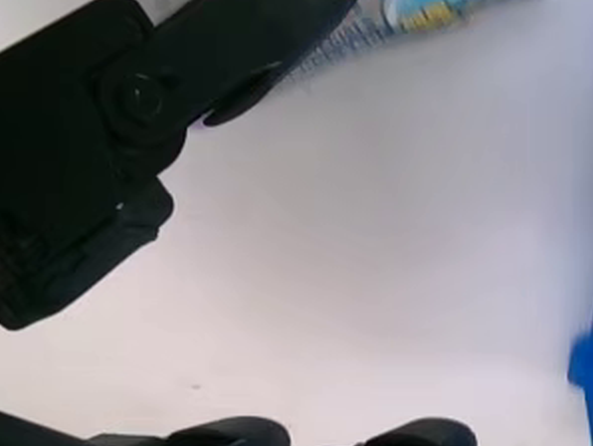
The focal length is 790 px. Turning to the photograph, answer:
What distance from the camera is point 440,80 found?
11.22 inches

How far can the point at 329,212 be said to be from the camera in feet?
1.084

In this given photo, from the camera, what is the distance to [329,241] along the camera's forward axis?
34.2cm

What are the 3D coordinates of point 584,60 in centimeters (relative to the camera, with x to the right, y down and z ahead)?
(9.7, -5.4, 27.6)

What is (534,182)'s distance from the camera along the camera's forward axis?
0.315 meters

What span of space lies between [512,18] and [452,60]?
0.023m

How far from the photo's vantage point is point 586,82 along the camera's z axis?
0.282 metres

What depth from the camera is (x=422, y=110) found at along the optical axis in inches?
11.55

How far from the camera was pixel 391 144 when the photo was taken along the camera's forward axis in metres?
0.305

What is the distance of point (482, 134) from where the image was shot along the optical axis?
29.9 cm

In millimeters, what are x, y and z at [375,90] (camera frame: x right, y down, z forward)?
(28, -46, 289)

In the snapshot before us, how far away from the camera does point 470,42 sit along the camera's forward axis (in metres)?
0.274

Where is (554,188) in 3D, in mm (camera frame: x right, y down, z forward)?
(102, -13, 317)
